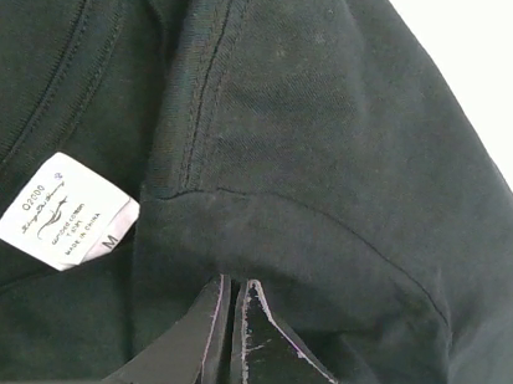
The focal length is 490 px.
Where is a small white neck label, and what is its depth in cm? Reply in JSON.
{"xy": [70, 215], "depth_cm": 13.7}
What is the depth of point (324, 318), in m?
0.216
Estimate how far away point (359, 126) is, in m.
0.181
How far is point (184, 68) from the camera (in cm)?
13.7
